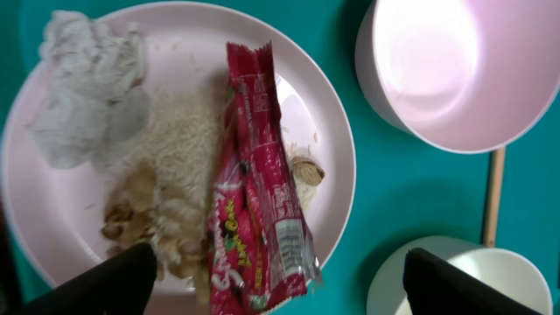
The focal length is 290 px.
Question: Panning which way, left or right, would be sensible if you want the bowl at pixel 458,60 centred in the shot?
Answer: right

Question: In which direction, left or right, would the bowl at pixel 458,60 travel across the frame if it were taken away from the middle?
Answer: right

